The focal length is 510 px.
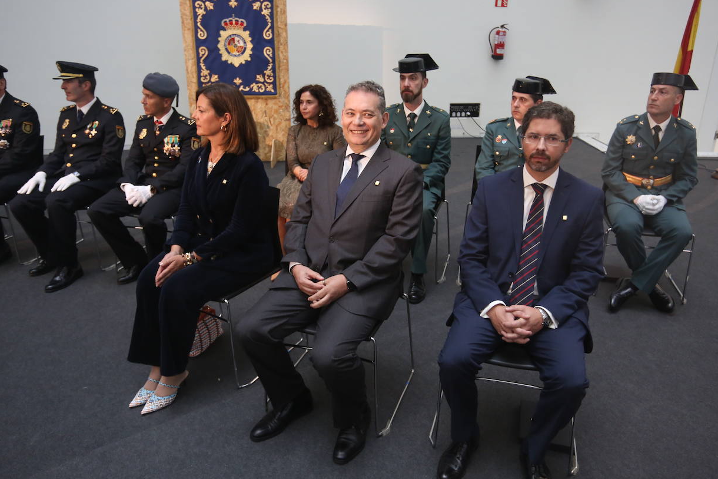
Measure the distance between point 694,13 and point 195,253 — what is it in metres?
5.57

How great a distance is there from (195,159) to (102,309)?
1337mm

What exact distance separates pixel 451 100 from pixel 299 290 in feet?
22.0

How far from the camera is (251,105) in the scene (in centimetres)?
655

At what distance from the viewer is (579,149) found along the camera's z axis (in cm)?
748

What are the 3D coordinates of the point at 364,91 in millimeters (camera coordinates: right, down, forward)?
(21, -616, 2117)

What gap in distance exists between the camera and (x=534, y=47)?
7.85 meters

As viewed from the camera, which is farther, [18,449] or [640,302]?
[640,302]

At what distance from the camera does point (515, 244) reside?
77.7 inches

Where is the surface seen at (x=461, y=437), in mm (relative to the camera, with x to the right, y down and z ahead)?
(387, 744, 1933)

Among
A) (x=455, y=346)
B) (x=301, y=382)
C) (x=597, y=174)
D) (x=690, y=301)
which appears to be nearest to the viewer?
(x=455, y=346)

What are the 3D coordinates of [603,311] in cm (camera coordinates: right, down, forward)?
(148, 44, 308)

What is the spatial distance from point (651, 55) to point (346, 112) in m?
7.61

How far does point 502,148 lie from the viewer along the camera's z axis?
3.32 metres

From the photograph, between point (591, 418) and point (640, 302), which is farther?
point (640, 302)

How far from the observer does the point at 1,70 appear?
3808 millimetres

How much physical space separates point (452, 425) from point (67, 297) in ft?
8.89

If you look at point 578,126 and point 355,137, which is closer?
point 355,137

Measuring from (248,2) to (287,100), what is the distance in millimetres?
1240

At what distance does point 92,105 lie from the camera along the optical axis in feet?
12.3

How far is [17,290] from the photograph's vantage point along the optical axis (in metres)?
3.48

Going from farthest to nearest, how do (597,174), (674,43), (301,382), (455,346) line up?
(674,43)
(597,174)
(301,382)
(455,346)

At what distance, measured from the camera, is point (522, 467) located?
6.40 feet
